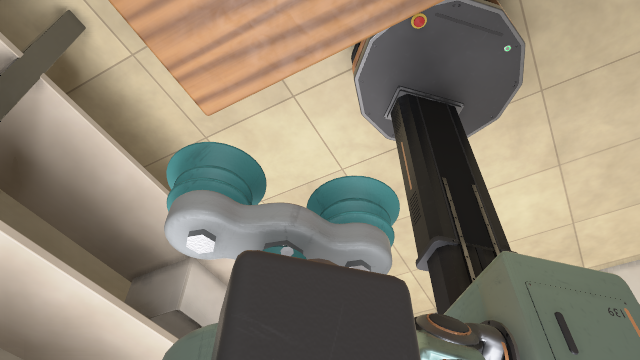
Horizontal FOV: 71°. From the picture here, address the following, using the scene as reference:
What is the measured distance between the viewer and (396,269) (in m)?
2.627

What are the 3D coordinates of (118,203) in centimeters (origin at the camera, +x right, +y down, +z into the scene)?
(-78.5, 9.2, 174.8)

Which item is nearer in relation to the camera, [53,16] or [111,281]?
[53,16]

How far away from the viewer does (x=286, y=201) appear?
225.2 centimetres

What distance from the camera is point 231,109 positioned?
1.884 metres

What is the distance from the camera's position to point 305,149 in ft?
6.648

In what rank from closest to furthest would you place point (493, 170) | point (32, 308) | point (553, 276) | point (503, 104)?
point (553, 276) → point (32, 308) → point (503, 104) → point (493, 170)

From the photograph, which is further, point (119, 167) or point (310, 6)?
point (119, 167)

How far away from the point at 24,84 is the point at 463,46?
1333 mm

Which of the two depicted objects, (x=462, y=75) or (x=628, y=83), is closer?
(x=462, y=75)

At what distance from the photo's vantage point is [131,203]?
5.735 feet

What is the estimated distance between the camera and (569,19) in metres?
1.615

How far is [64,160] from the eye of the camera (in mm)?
1602

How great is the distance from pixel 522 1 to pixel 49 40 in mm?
1606

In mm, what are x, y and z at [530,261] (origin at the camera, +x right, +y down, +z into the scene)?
(361, 140, 770)

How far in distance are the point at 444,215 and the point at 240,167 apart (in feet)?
3.352

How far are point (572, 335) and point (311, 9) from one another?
26.58 inches

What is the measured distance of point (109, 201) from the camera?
1741 mm

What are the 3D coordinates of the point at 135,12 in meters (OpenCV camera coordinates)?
(-0.328, -0.298, 0.798)

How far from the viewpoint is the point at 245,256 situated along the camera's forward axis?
0.074 metres

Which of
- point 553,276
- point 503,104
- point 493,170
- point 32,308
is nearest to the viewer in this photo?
point 553,276

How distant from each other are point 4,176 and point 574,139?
2.316 m

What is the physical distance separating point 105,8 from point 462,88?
1.286 m
